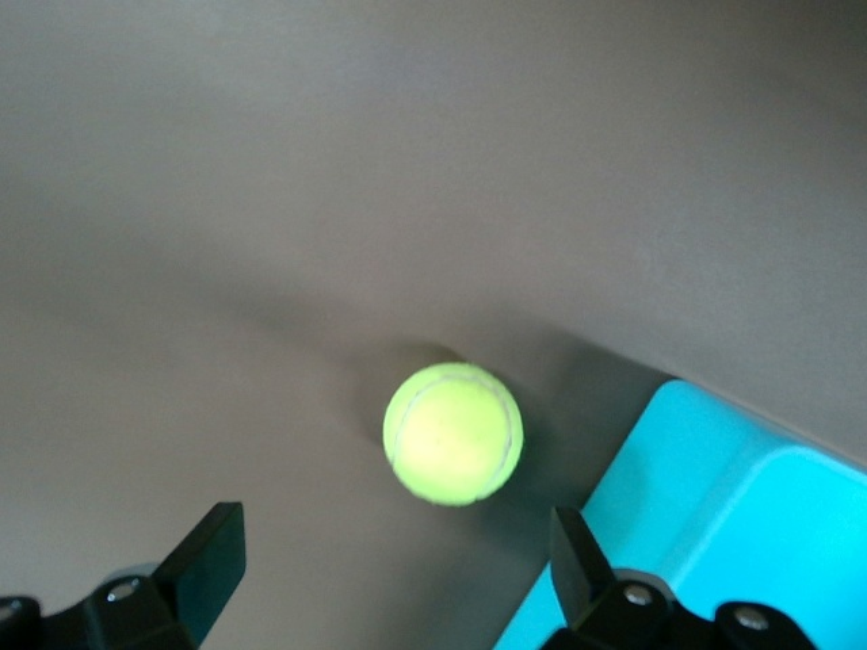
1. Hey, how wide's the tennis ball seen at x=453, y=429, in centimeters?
6.4 cm wide.
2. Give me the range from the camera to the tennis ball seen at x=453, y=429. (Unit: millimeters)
Close to 228 mm.
